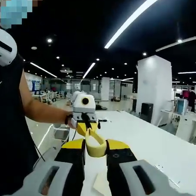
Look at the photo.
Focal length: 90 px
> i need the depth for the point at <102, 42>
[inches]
102.9 inches
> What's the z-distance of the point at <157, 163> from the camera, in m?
0.427 meters
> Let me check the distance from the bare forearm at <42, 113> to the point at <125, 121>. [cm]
126.3 centimeters
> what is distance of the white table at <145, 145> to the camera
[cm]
70.4 centimeters
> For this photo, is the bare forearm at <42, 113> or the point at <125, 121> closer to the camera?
the bare forearm at <42, 113>
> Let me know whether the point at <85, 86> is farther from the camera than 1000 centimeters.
no
